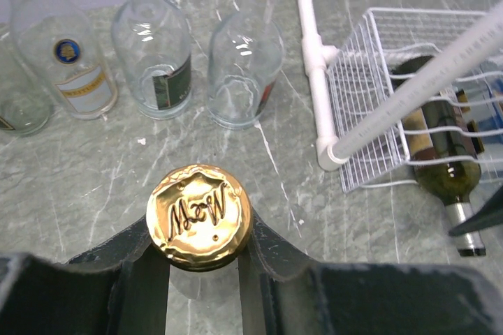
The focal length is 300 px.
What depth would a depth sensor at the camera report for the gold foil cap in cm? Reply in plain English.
Close to 10.5 centimetres.
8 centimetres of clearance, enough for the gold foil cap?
Yes.
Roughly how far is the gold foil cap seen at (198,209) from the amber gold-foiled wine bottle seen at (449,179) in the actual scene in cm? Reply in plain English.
Straight line: 43.2 centimetres.
